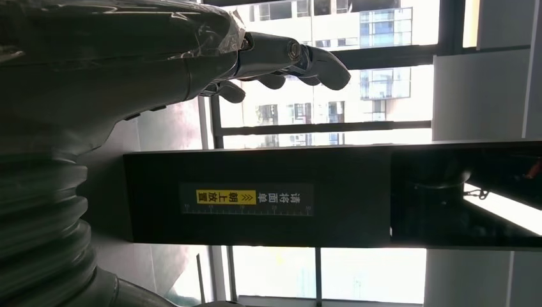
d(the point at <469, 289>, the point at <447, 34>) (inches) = 88.1
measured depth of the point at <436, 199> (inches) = 15.8
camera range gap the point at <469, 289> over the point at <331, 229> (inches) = 77.3
